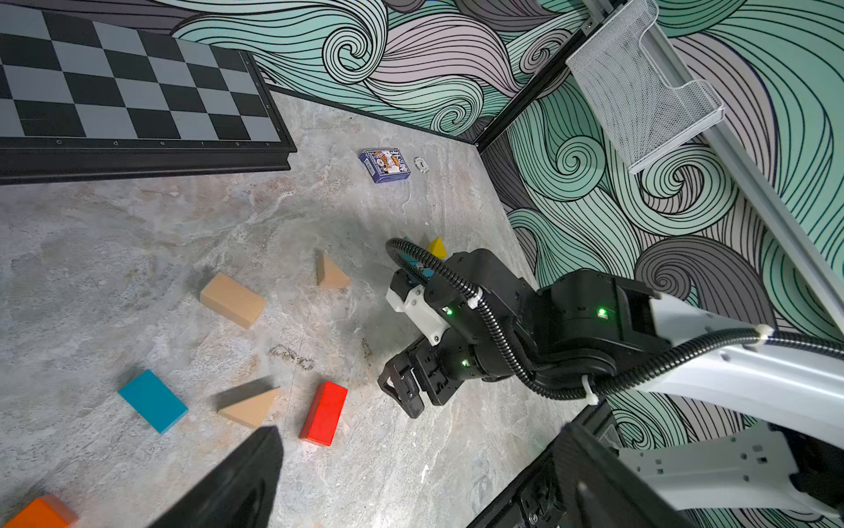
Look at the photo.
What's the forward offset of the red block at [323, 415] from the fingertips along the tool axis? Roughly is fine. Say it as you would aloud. one hundred sixty-four millimetres
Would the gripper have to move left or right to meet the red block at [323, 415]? left
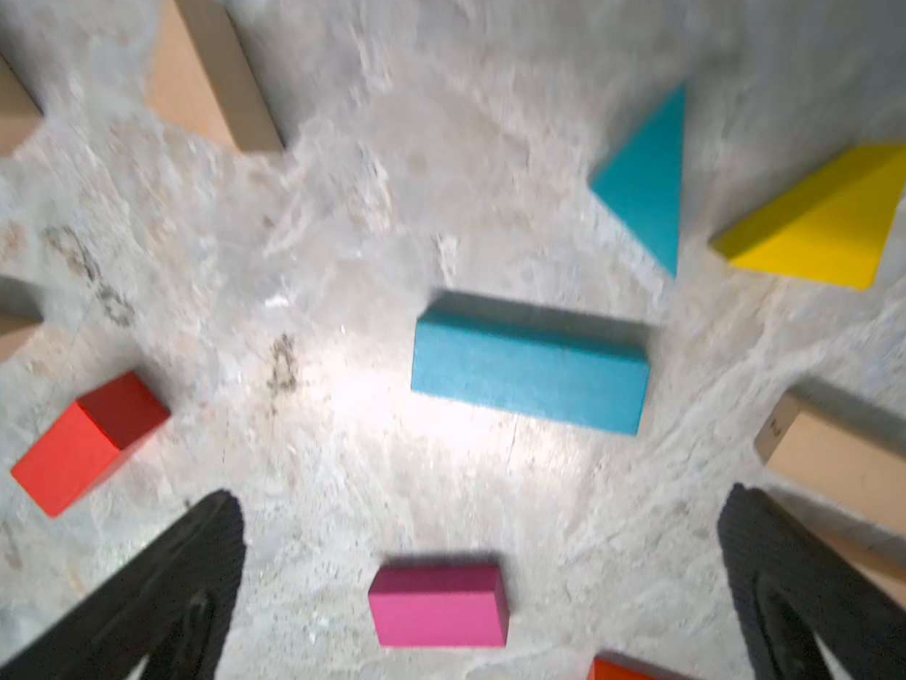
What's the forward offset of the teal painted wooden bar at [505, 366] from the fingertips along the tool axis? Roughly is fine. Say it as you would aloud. ninety-two millimetres
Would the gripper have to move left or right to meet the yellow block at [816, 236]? right
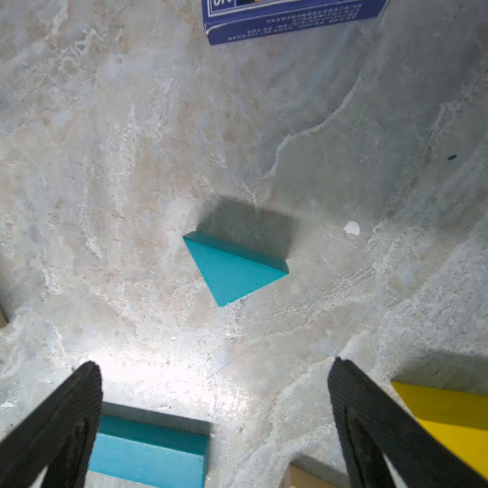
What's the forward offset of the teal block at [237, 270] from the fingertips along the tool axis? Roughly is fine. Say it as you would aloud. sixty-two millimetres
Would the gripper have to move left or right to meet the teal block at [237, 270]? right
